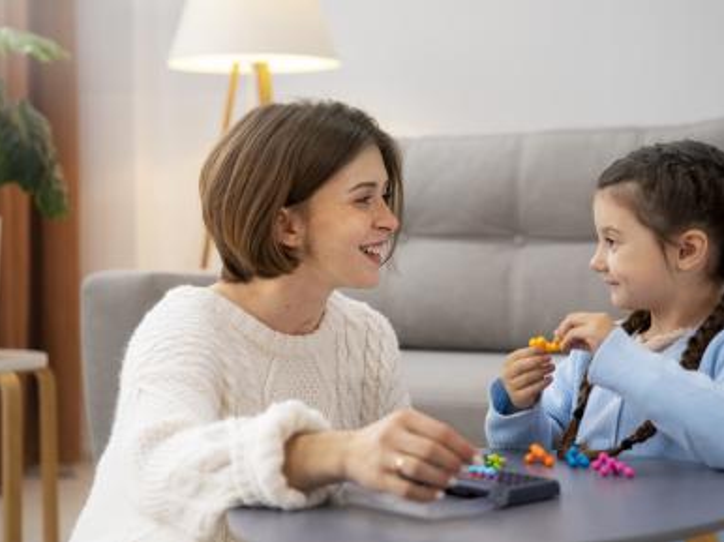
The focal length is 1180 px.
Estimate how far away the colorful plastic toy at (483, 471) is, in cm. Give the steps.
Endpoints: (464, 472), (499, 472)
Actual span ≈ 3.0 cm
Apparent span = 499 - 464 = 35 px
Depth = focal length · actual span / apparent span = 1180 · 3.0 / 35 = 101.1 cm
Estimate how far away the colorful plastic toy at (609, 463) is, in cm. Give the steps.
Endpoints: (594, 458), (632, 477)
Actual span ≈ 4.1 cm
Apparent span = √((632 - 594)² + (477 - 458)²) = 42 px
Depth = focal length · actual span / apparent span = 1180 · 4.1 / 42 = 115.2 cm
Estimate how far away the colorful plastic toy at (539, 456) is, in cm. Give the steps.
Endpoints: (523, 458), (556, 458)
Actual span ≈ 3.4 cm
Apparent span = 556 - 523 = 33 px
Depth = focal length · actual span / apparent span = 1180 · 3.4 / 33 = 121.6 cm
